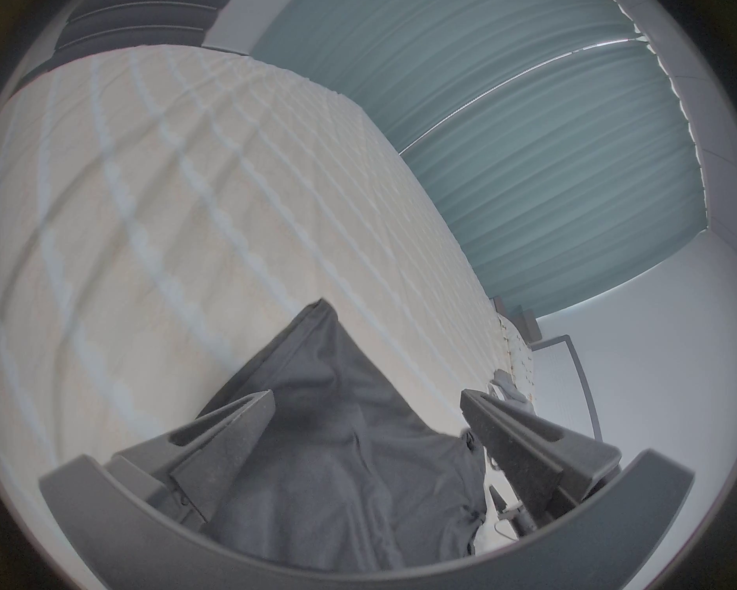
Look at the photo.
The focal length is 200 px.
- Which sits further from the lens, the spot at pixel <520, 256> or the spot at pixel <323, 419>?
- the spot at pixel <520, 256>
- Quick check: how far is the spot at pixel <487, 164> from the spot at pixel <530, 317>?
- 131.4 cm
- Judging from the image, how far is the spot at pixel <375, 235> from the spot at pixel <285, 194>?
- 18.1 cm
